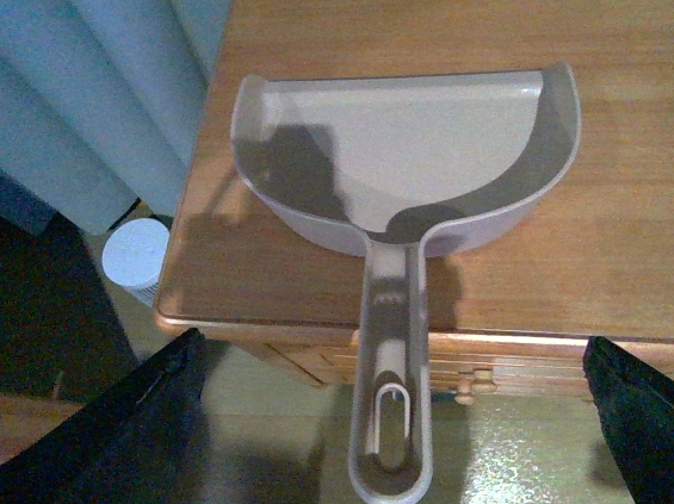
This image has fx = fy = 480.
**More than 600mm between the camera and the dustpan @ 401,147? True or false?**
False

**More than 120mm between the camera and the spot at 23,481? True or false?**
False

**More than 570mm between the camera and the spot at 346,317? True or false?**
False

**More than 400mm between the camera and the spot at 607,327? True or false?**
False

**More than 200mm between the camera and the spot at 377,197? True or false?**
True

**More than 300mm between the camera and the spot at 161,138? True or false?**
True

